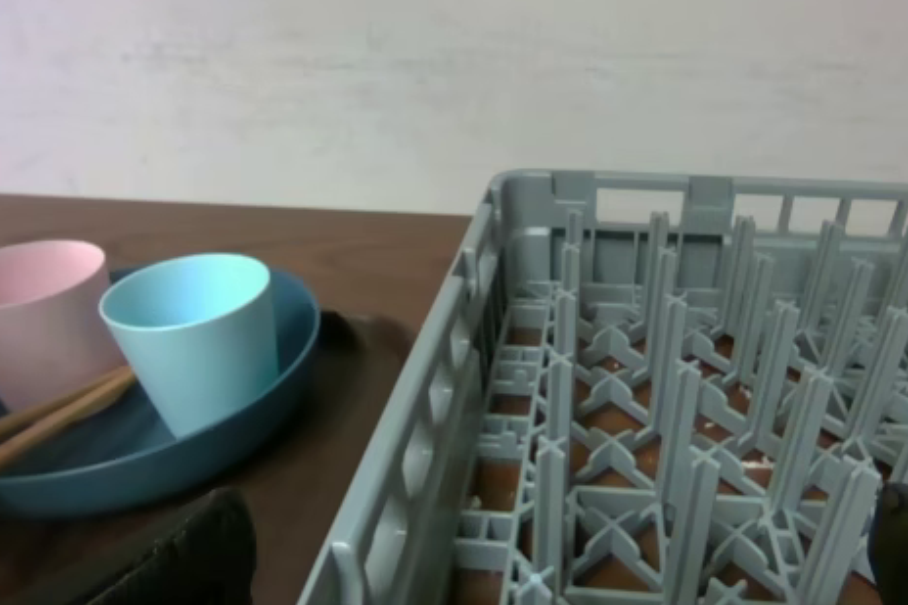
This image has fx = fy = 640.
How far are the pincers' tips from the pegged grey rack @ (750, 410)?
27.2 centimeters.

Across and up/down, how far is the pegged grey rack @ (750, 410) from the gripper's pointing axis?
Right by 10.8 centimeters; down by 12.1 centimeters.

